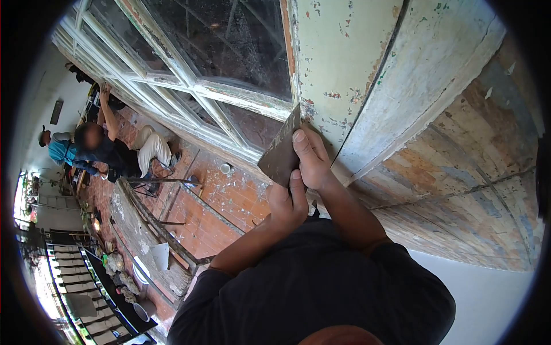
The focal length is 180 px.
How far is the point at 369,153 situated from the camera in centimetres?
22.6

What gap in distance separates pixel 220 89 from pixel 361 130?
23.6 centimetres

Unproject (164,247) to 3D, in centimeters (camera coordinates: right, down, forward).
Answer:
(-40.7, 24.3, 48.2)

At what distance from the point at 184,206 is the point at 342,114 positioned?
5.868ft

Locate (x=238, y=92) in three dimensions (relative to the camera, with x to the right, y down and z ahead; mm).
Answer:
(-70, -141, 259)

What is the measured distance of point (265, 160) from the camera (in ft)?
0.581

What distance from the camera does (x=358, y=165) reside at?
28.6cm

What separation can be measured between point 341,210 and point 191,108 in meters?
0.613

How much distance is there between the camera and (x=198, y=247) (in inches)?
56.78

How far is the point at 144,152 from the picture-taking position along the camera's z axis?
1.276 meters

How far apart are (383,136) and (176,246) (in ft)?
2.142

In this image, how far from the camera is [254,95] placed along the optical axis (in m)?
0.252

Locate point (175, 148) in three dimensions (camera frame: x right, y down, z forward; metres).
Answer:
(-1.242, -0.353, 1.787)

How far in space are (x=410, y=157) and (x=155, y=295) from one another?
2452 mm

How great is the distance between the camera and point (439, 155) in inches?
4.41

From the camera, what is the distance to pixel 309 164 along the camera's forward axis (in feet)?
0.775

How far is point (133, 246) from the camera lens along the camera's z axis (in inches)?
20.19
